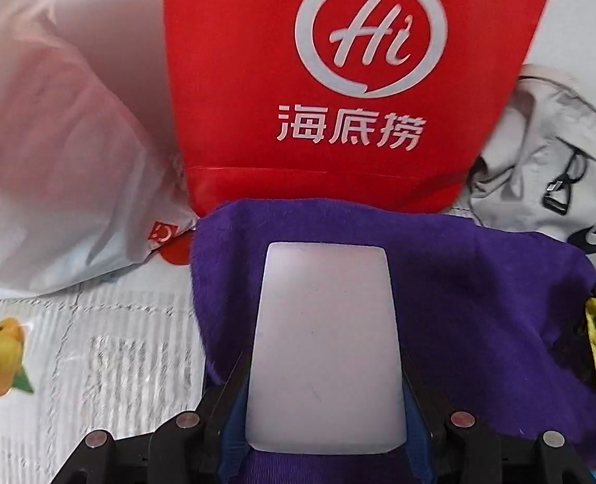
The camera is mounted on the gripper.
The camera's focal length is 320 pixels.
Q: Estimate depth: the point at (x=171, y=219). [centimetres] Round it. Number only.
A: 24
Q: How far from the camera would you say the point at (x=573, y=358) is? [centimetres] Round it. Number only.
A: 19
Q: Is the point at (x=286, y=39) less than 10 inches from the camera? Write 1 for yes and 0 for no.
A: 1
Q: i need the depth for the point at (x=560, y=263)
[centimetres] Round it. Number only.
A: 23
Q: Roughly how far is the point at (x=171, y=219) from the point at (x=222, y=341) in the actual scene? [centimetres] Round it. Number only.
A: 12
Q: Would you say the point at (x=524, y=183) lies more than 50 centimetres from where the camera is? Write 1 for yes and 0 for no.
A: 0
